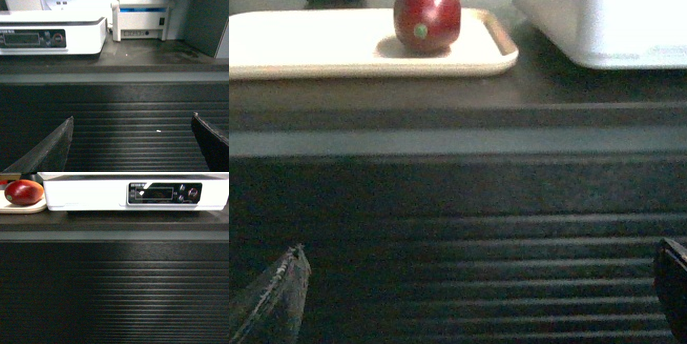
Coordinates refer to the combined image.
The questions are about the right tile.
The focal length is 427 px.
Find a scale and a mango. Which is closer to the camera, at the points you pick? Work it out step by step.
Scale: pixel (641, 10), depth ≈ 27.7 cm
Mango: pixel (428, 18), depth ≈ 35.1 cm
Compare the depths: 27.7 < 35.1
Closer: scale
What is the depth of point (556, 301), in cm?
36.1
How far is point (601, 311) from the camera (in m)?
0.37
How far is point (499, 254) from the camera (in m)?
0.34
